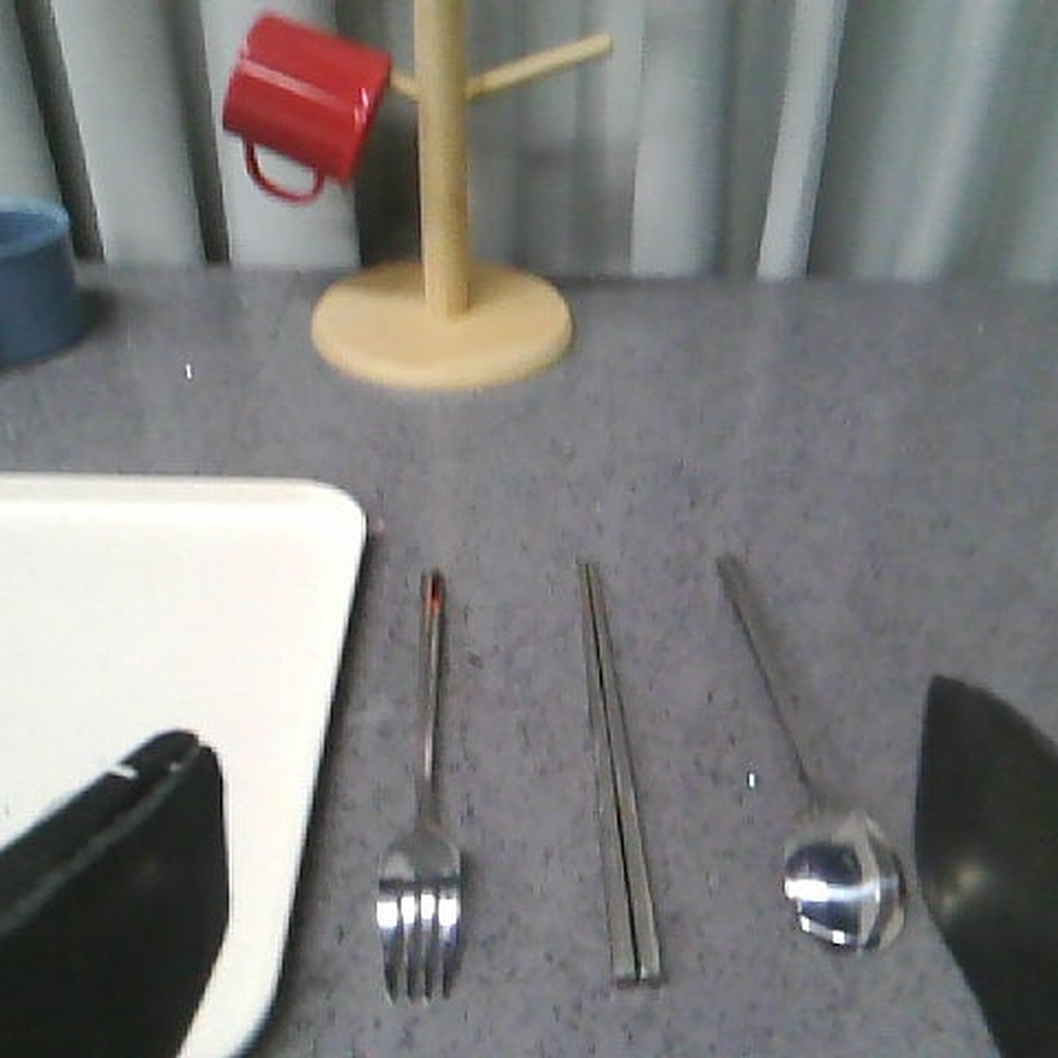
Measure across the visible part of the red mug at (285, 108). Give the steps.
Actual span ≈ 6.9 cm
Edge pixels: (229, 88), (364, 136)
Span in pixels = √((364 − 229)² + (136 − 88)²) = 143 px
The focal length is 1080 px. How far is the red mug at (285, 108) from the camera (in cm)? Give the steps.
Depth = focal length × actual span ÷ span in pixels = 1080 × 6.9 ÷ 143 = 52.1 cm
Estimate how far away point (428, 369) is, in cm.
56.8
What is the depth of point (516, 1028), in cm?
30.2
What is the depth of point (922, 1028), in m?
0.31
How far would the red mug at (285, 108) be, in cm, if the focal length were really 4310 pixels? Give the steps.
Depth = focal length × actual span ÷ span in pixels = 4310 × 6.9 ÷ 143 = 208.0 cm
